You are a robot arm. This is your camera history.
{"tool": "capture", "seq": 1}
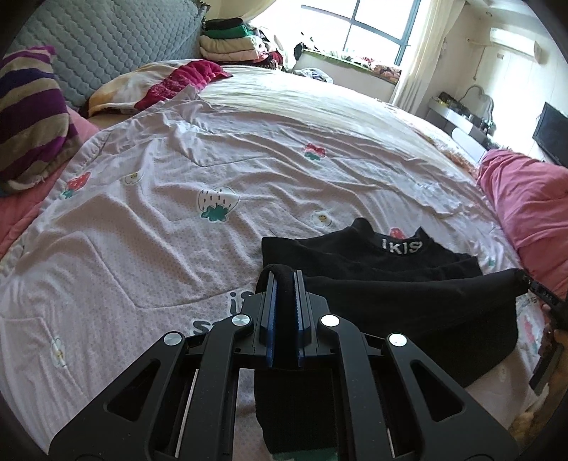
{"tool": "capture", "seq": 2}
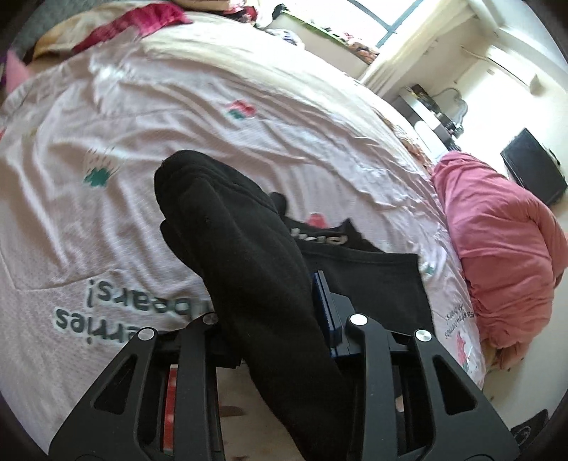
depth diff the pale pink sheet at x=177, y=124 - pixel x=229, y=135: -4 centimeters
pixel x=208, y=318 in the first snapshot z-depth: 18 centimeters
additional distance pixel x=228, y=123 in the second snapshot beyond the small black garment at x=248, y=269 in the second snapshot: 24 centimeters
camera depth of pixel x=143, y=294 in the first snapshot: 18 centimeters
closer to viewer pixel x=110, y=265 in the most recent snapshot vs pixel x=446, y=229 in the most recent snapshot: pixel x=110, y=265 in the most recent snapshot
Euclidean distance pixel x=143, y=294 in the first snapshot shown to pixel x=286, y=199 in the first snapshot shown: 23 centimeters
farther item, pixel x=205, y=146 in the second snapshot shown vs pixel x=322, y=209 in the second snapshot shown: pixel x=322, y=209 in the second snapshot shown
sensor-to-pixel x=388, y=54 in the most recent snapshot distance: 182 centimeters
